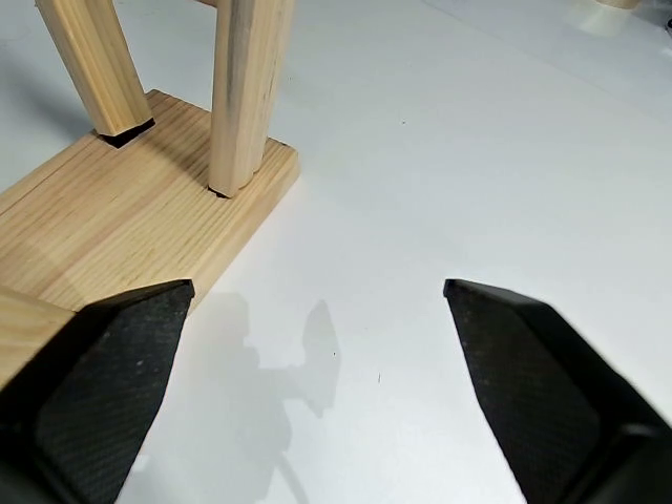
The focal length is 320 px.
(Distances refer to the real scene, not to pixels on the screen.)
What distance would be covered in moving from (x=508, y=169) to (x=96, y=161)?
1.037ft

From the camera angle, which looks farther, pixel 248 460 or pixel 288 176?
pixel 288 176

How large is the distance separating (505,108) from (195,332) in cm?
35.2

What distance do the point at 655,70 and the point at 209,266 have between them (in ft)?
1.97

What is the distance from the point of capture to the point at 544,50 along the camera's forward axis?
396mm

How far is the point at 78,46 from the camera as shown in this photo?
17.8 centimetres

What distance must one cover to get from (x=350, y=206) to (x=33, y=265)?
7.61 inches

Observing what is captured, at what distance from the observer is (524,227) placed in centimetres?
24.2

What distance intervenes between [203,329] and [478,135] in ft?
0.94

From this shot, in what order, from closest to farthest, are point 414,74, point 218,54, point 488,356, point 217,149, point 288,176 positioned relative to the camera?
point 488,356 → point 218,54 → point 217,149 → point 288,176 → point 414,74

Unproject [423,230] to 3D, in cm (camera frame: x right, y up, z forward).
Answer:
(7.0, 2.9, 23.2)

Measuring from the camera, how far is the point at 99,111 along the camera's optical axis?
0.21m

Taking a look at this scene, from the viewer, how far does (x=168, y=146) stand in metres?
0.23

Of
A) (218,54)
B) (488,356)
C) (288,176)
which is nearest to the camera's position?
(488,356)

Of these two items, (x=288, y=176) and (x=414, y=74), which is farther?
(x=414, y=74)

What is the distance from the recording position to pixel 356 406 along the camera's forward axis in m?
0.17

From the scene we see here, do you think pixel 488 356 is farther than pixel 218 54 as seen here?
No

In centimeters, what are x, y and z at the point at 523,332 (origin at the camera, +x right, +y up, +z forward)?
(4.0, -1.3, 6.6)

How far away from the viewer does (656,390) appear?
0.18 meters

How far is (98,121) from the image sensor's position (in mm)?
213

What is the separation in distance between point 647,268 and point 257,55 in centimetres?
29.5

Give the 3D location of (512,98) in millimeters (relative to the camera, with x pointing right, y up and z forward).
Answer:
(194, 179, 333)

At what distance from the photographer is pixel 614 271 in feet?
0.74
